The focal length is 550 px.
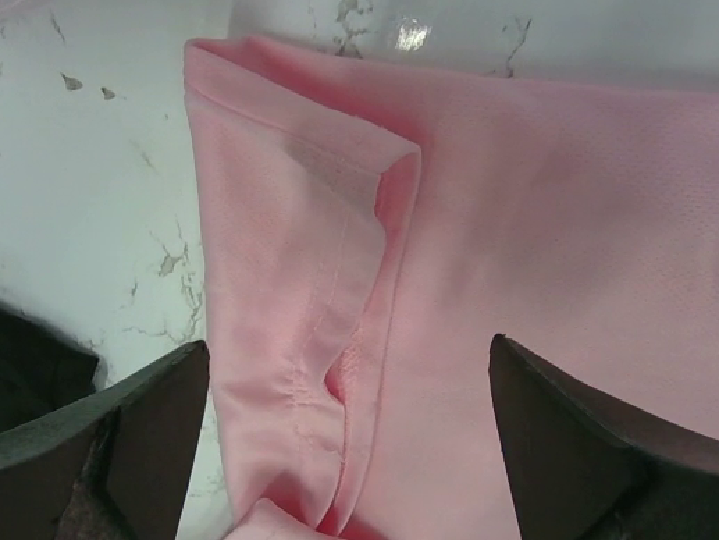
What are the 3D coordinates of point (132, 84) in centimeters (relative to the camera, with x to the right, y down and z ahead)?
(-7.1, -5.8, 17.1)

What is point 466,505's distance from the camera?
8.34 inches

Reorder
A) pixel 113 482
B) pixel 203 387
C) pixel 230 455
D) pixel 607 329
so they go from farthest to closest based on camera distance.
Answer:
pixel 230 455
pixel 607 329
pixel 203 387
pixel 113 482

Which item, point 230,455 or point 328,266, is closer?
point 328,266

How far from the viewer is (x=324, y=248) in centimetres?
16.8

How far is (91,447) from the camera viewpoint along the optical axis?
0.267 ft

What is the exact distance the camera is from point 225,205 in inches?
6.62

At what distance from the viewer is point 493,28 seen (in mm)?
139

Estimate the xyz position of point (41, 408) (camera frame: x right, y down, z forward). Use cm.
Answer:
(-13.6, 5.9, 22.8)

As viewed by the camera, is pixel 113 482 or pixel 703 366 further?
pixel 703 366

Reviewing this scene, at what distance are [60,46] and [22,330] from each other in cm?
12.1

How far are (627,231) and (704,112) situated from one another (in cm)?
3.4

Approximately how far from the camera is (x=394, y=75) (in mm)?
150

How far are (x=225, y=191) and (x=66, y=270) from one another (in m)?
0.093

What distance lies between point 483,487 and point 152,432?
143 millimetres

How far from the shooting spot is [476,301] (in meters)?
0.173

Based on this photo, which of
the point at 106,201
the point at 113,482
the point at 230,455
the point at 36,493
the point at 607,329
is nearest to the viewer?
the point at 36,493

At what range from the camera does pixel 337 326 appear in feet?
0.590

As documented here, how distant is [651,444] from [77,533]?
8.4 centimetres

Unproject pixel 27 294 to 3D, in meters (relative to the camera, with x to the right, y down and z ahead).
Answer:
(-0.140, 0.010, 0.226)

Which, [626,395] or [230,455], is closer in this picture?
[626,395]

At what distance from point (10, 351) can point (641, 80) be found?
0.248 meters

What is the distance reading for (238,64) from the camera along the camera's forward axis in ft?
0.507
